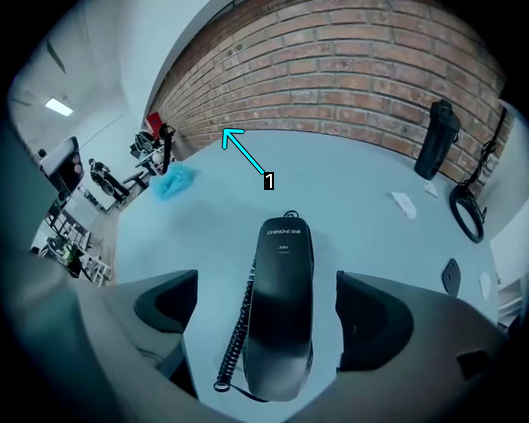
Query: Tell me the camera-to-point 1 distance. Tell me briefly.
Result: It's about 30.6 inches away.
